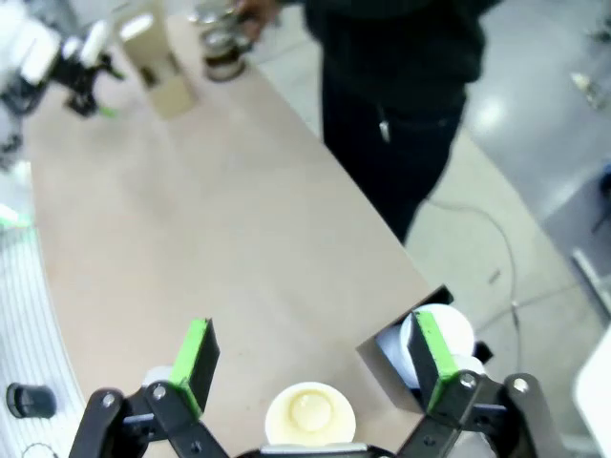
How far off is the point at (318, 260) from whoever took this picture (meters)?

I'd say 0.551 m.

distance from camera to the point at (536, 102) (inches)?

It's 73.3 in away.

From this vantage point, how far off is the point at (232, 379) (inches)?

Approximately 19.0 in.

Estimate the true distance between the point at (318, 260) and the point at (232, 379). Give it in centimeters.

About 22.8 cm apart.

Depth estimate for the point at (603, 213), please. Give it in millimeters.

I'd estimate 1572 mm.

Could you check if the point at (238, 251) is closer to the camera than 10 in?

No

